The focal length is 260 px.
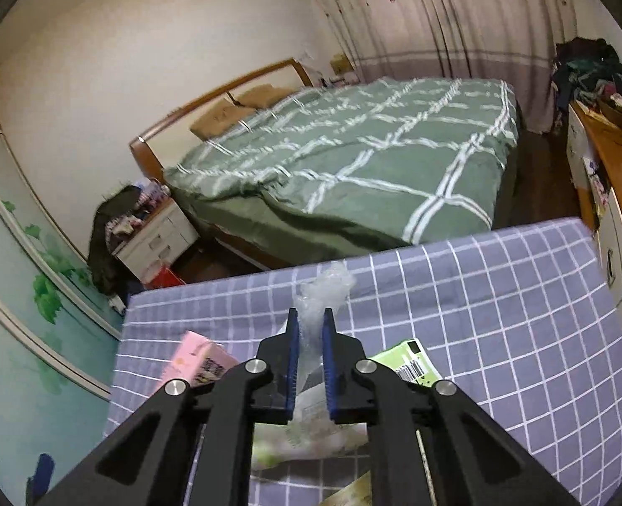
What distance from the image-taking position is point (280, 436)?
0.138 metres

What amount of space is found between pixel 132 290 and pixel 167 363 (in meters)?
1.745

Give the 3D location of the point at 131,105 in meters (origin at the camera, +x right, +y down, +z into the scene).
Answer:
(-1.443, -1.186, 1.438)

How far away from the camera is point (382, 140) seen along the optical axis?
885 millimetres

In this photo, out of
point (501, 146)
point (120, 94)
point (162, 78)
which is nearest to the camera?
point (501, 146)

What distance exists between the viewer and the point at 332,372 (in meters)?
0.080

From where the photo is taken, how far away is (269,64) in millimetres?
2128

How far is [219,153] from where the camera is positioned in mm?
1556

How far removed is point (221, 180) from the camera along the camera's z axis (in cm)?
117.7

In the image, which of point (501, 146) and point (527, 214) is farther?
point (527, 214)

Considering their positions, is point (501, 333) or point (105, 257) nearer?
point (501, 333)

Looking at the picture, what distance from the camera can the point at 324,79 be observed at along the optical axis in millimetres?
2597

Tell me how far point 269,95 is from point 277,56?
2.277 ft

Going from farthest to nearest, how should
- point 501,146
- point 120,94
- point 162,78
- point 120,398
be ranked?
point 162,78 → point 120,94 → point 501,146 → point 120,398

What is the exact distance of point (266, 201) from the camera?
2.981 ft

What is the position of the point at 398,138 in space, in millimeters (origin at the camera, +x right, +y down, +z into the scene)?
(325, -424, 851)

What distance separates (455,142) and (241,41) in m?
2.368

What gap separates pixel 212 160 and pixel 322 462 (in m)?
1.722

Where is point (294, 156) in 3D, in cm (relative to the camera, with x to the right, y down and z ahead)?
(-7.1, -41.6, 105.2)

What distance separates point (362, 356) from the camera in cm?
8.8

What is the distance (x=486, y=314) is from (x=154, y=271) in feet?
5.870

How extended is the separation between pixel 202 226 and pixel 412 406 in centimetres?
174.4

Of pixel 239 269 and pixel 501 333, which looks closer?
pixel 501 333
